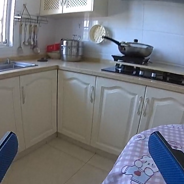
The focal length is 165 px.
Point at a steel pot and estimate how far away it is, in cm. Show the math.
Location: (71, 51)
Edge pixels: (60, 47), (83, 48)
Size in the image = sqrt((83 - 60)^2 + (48 - 47)^2) = 23 px
Physical size: about 25.4 cm
Distance from the camera = focal length * physical size / size in the image = 165 * 25.4 / 23 = 182.2 cm
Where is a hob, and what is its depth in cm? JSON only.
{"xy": [149, 73], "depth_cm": 120.1}
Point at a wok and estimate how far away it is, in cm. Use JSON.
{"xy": [134, 48], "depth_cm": 129.6}
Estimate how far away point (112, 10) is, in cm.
168.2
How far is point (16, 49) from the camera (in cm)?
170.1
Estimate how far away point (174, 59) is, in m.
1.426
